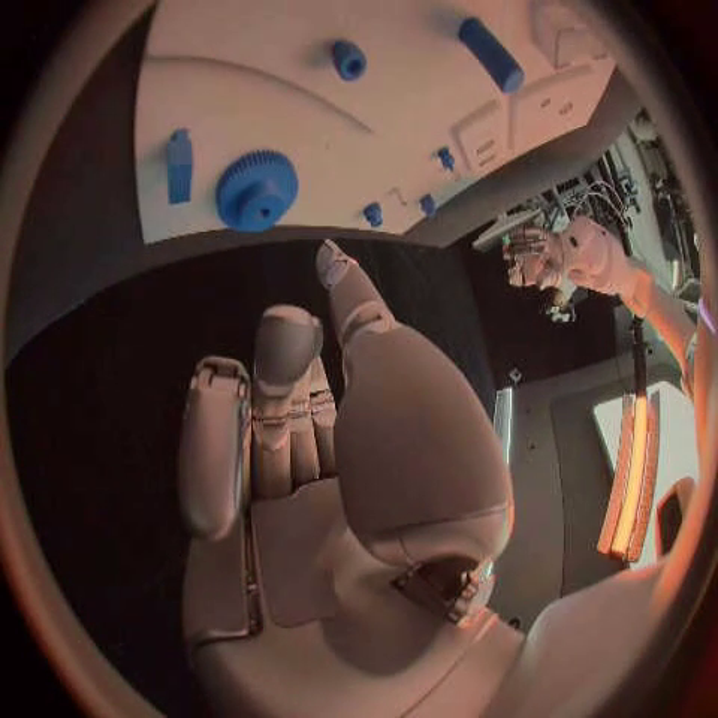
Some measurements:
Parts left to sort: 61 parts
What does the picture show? A robot hand reaches toward a pale board holding several blue parts, seen through a round wide-angle view.
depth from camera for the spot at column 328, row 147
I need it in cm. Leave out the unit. 11.6
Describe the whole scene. A pale robot hand fills the lower middle of a round, wide-angle view. Above it is a light panel with blue parts on it, including a ridged round one and a cylinder. On the right are another robot hand and arm, a glowing orange strip and some cluttered equipment.
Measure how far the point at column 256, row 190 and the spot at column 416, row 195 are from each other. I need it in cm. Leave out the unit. 22.2
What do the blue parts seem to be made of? Plastic, by the look of it
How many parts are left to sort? 61 parts
